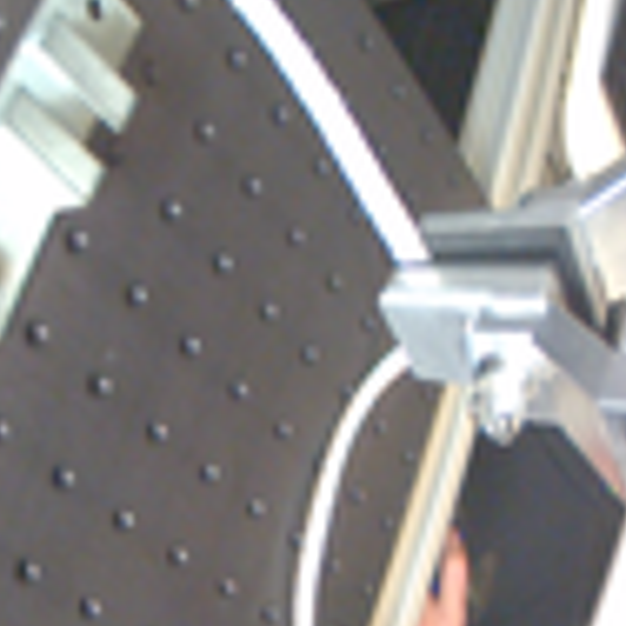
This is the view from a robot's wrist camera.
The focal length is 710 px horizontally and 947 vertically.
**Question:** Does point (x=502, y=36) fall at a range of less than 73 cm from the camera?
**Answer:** Yes

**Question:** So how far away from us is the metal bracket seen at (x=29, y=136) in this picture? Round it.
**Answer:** Around 17 cm.

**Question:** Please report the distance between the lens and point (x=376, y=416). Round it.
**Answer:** 31 cm or so.

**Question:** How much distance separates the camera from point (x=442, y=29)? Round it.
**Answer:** Roughly 84 cm.

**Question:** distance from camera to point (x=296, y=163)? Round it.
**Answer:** Point (x=296, y=163) sits about 28 cm away.

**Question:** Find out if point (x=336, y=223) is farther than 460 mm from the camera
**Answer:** No

